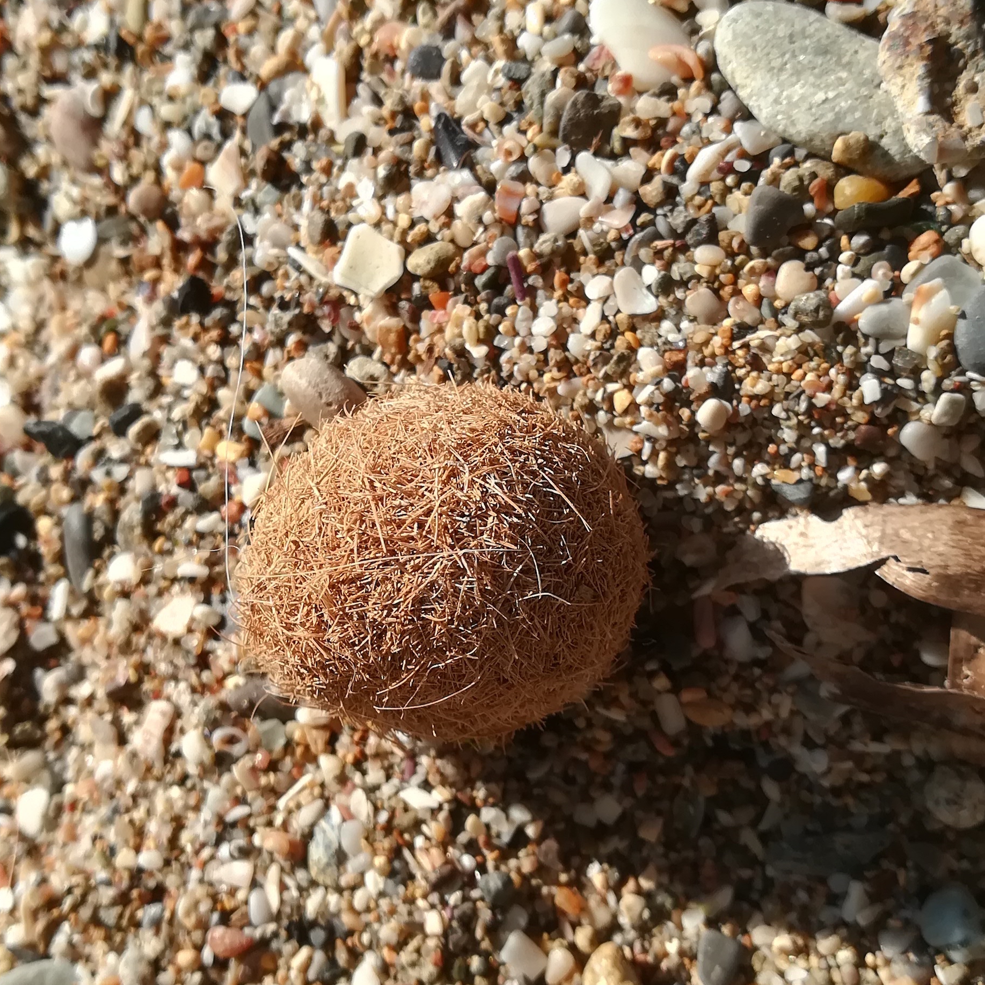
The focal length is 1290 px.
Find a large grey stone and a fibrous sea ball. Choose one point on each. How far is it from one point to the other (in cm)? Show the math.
Large grey stone: at (811, 81), depth ≈ 12.9 cm
Fibrous sea ball: at (441, 565), depth ≈ 11.3 cm
Difference across the image ≈ 6.1 cm
Depth difference = 12.9 - 11.3 = 1.6 cm
Total distance = √(difference across the image² + depth difference²) = √(6.1² + 1.6²) = 6.3 cm
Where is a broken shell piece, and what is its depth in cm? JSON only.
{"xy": [929, 317], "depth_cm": 12.5}
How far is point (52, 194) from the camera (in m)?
0.178
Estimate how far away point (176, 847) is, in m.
0.149
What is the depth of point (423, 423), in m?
0.120
